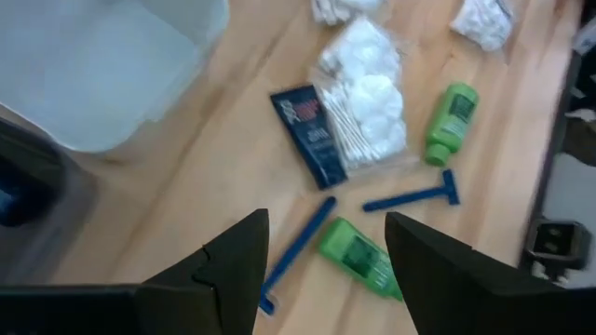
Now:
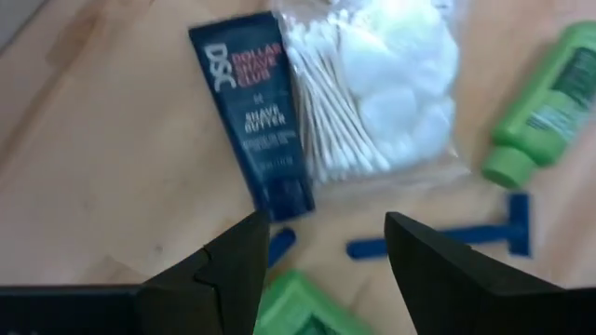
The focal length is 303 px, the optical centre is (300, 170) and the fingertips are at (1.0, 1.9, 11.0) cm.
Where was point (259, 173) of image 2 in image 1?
[318, 161]
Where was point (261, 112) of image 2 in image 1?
[316, 132]
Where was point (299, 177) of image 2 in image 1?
[337, 163]
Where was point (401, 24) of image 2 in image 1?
[375, 87]
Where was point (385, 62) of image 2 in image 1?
[371, 104]
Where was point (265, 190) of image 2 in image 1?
[322, 169]
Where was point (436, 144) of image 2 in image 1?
[400, 144]
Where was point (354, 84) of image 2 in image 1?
[357, 115]
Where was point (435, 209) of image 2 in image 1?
[406, 181]
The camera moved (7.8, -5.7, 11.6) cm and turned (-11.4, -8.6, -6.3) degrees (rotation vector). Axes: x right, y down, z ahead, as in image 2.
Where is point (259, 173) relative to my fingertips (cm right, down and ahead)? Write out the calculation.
In image 1: (318, 161)
Lens distortion: small
Corrected for the turn = (318, 161) rotated by (11.4, 8.6, 6.3) degrees = (370, 103)
Parallax in x = 370 - 259 = 111 px
Pixels from centre = 370 - 300 = 70 px
Depth = (focal length * move right - pixels from centre * move ahead) / parallax = (303 * 7.8 - 70 * 11.6) / 111 = (2363.4 - 812) / 111 = 1551.4 / 111 = 14.0 cm
Right of the camera = (x - centre x) * depth / focal length = (259 - 300) * 14.0 / 303 = -1.9 cm
Down from the camera = (y - centre y) * depth / focal length = (173 - 170) * 14.0 / 303 = 0.1 cm
Offset = (right, down, depth) - fingertips = (-1.9, 0.1, 14.0) - (1.0, 1.9, 11.0) = (-2.9, -1.8, 3.0) cm
Is that point where the fingertips would close? no
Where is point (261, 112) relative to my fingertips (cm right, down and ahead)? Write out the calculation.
In image 1: (316, 132)
Lens distortion: small
Corrected for the turn = (316, 132) rotated by (11.4, 8.6, 6.3) degrees = (372, 72)
Parallax in x = 372 - 261 = 111 px
Pixels from centre = 372 - 300 = 72 px
Depth = (focal length * move right - pixels from centre * move ahead) / parallax = (303 * 7.8 - 72 * 11.6) / 111 = (2363.4 - 835.2) / 111 = 1528.2 / 111 = 13.8 cm
Right of the camera = (x - centre x) * depth / focal length = (261 - 300) * 13.8 / 303 = -1.8 cm
Down from the camera = (y - centre y) * depth / focal length = (112 - 170) * 13.8 / 303 = -2.6 cm
Offset = (right, down, depth) - fingertips = (-1.8, -2.6, 13.8) - (1.0, 1.9, 11.0) = (-2.8, -4.5, 2.8) cm
Is that point where the fingertips would close? no
